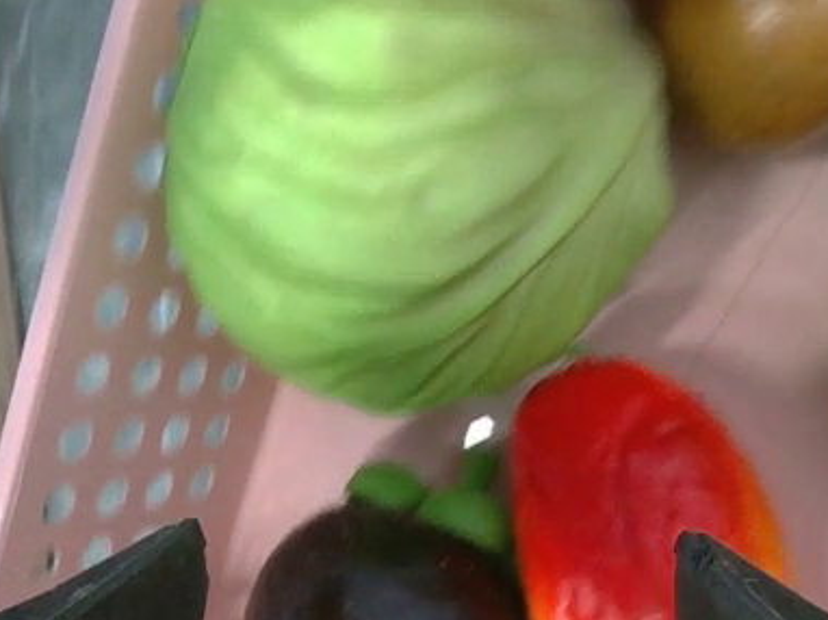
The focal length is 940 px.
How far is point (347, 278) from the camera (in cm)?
15.1
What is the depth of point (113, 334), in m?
0.196
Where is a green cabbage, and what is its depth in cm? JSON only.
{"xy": [417, 148], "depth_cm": 14.3}
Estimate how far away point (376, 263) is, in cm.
14.9
